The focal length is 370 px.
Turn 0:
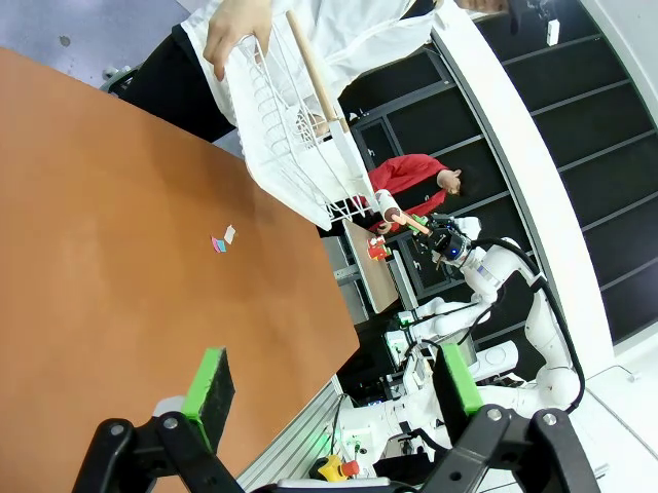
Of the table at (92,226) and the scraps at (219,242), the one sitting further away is the scraps.
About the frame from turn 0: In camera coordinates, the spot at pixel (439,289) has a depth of 3.29 m.
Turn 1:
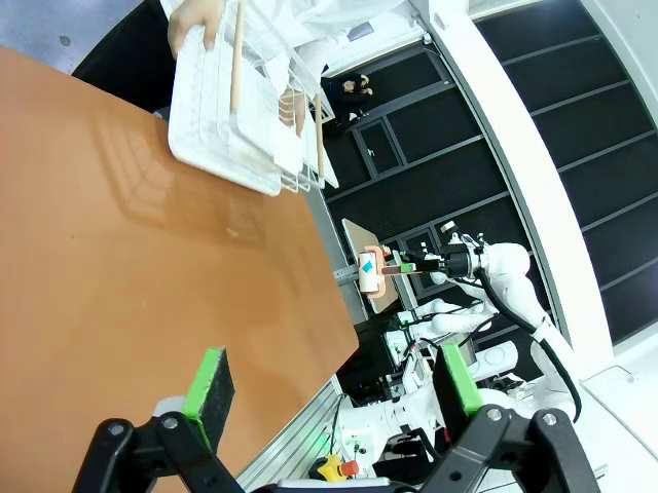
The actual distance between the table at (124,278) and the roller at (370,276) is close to 0.65 m.
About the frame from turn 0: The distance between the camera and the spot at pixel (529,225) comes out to 3.10 m.
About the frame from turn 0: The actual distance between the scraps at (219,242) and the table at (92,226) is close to 0.27 m.
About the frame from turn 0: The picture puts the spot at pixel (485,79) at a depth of 3.14 m.
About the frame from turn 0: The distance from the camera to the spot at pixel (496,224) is 3.31 m.
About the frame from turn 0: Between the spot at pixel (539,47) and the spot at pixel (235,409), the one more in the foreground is the spot at pixel (235,409).
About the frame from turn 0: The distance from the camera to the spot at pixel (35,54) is 1.20 m.
